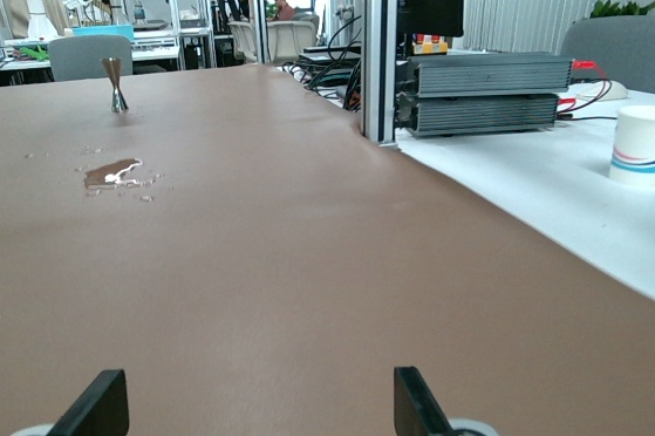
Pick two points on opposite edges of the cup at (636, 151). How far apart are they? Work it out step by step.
Actual size ≈ 9.5 cm
Edges: (636, 106), (636, 185)
Size in the image = 185 − 106 = 79 px
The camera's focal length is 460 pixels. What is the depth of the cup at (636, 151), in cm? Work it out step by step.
Depth = focal length × actual size ÷ size in the image = 460 × 9.5 ÷ 79 = 55.3 cm
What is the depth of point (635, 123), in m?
0.52
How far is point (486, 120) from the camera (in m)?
0.77
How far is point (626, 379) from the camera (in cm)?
26.1
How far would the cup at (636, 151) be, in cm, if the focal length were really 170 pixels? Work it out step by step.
Depth = focal length × actual size ÷ size in the image = 170 × 9.5 ÷ 79 = 20.4 cm
